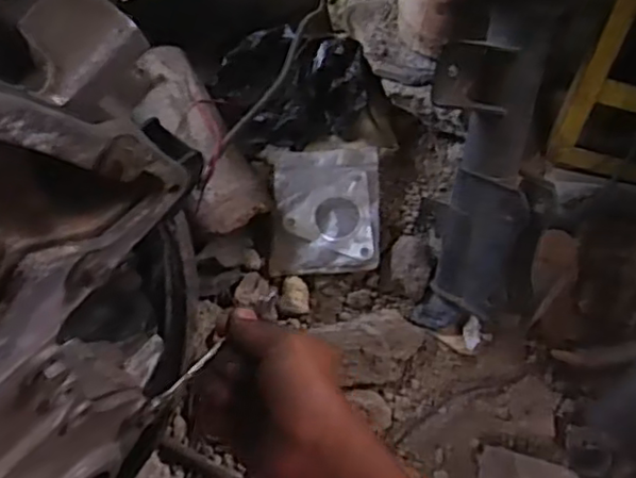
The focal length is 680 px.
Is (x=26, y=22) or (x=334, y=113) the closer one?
(x=26, y=22)

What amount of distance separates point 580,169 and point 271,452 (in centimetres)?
47.4

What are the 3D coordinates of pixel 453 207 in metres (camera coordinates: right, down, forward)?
(0.124, -0.029, 0.619)

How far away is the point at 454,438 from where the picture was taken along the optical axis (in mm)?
610

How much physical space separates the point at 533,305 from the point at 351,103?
0.920 feet

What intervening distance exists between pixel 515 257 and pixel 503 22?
0.197 meters

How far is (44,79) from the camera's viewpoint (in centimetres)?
19.8

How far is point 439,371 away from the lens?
63.9 cm

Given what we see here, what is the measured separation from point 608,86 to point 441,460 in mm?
384

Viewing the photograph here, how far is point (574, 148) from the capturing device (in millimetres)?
722

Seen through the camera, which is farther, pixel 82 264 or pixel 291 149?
pixel 291 149

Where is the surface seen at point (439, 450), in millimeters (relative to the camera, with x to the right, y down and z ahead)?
(107, 185, 605)

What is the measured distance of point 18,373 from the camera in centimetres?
26.0

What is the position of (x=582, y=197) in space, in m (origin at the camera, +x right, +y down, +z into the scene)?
(0.263, -0.042, 0.675)

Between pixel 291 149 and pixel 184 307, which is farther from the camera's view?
pixel 291 149

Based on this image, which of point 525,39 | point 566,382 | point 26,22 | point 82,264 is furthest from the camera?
point 566,382

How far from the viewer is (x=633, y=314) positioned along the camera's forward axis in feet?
2.136

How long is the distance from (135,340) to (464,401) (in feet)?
1.029

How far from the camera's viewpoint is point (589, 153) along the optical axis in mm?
703

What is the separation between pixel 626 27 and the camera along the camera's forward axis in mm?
613

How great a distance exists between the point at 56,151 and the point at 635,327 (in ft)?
1.959

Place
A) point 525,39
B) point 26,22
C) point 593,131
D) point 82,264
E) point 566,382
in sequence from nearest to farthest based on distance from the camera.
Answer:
1. point 26,22
2. point 82,264
3. point 525,39
4. point 566,382
5. point 593,131

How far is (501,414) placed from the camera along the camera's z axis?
61.5 centimetres
